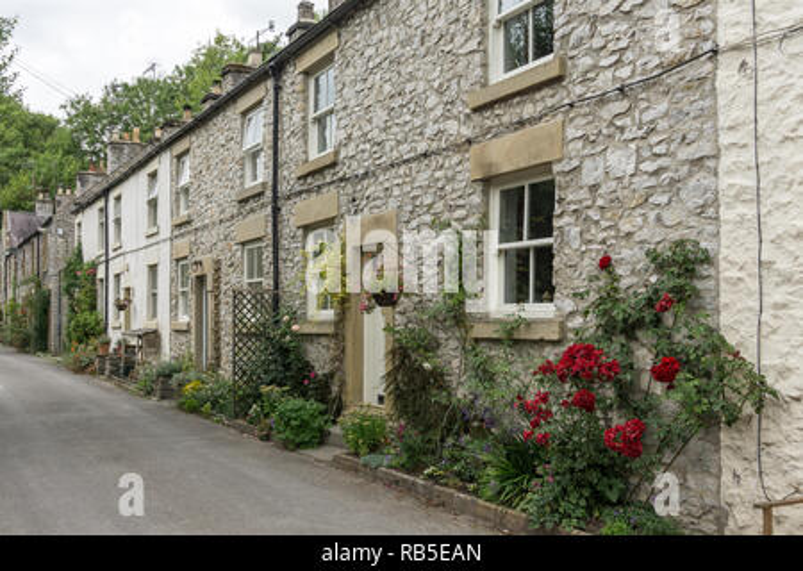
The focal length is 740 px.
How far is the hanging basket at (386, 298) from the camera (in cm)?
869.1
